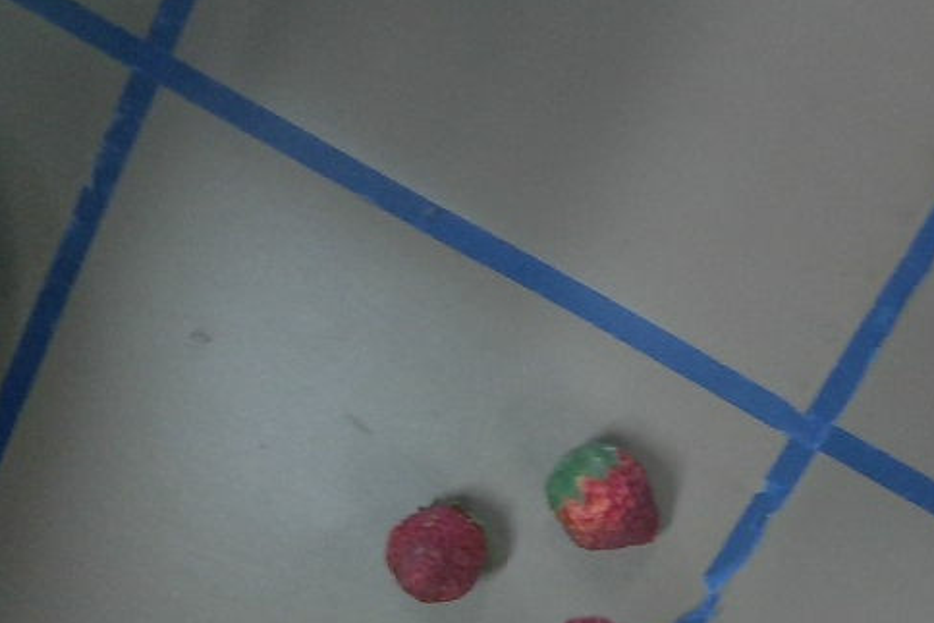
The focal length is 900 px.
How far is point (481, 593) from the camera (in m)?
0.30
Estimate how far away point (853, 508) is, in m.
0.29
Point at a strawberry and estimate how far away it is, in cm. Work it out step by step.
Pixel: (599, 494)
Endpoints: (584, 446), (616, 546)
Span in the image = sqrt((616 - 584)^2 + (546 - 446)^2) = 105 px
Actual span ≈ 3.1 cm
Depth = focal length * actual span / span in the image = 900 * 3.1 / 105 = 26.6 cm
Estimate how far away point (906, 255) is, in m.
0.27
